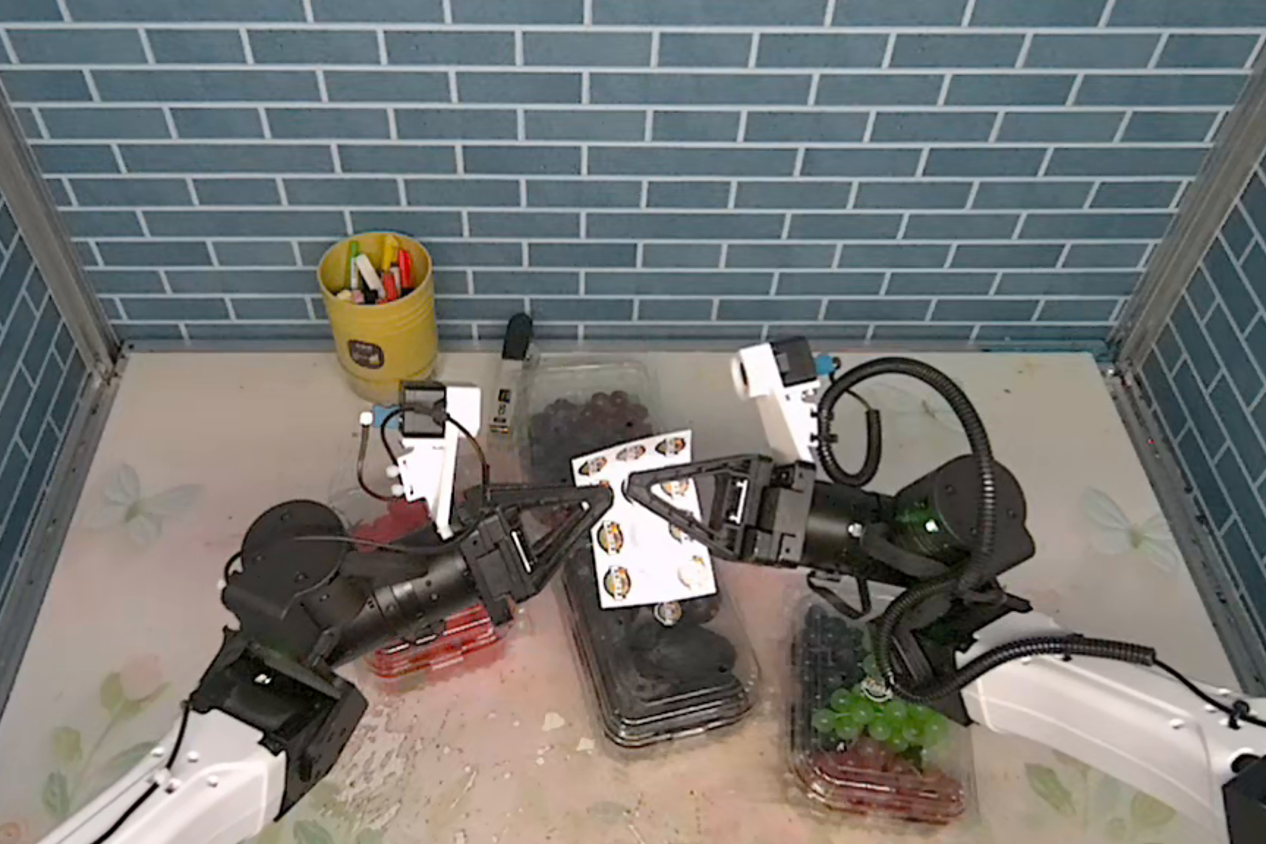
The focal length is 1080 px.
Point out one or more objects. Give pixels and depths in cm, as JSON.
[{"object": "clear box of mixed grapes", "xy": [853, 746], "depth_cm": 87.7}]
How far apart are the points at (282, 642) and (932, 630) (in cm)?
38.3
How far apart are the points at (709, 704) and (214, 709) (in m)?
0.411
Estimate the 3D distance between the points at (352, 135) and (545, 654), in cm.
53.9
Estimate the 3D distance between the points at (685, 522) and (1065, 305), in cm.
76.5
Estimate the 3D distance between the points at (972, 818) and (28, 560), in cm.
93.0
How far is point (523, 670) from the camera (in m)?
0.981
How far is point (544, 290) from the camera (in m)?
1.217
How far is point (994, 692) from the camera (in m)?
0.619
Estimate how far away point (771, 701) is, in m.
0.894
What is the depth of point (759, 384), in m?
0.679
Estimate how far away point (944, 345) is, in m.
1.283
